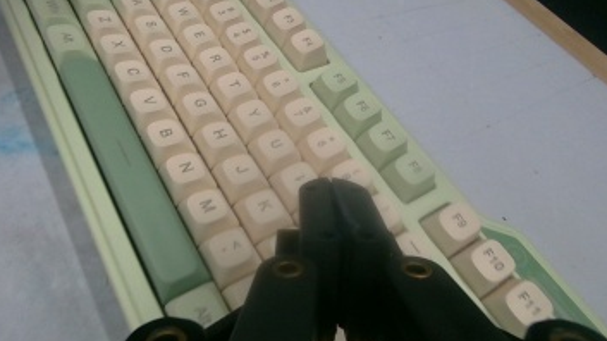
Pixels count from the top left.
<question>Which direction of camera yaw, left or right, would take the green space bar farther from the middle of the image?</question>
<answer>right</answer>
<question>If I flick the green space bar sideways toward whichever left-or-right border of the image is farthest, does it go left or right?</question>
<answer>right</answer>
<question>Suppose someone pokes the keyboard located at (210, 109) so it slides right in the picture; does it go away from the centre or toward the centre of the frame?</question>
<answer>toward the centre</answer>
